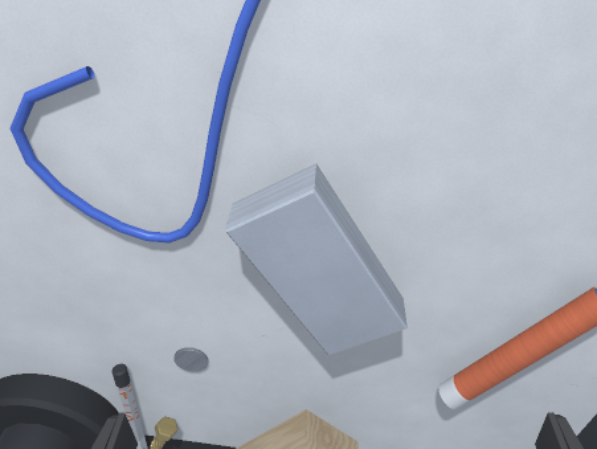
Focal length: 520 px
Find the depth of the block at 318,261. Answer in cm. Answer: about 22.6 cm
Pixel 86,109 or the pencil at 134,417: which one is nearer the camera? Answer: pixel 86,109
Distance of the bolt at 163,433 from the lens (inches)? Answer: about 13.1 in
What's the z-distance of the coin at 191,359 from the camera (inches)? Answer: about 11.9 in
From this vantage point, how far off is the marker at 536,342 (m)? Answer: about 0.260 m
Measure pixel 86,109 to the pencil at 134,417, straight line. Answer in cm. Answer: about 20.7 cm
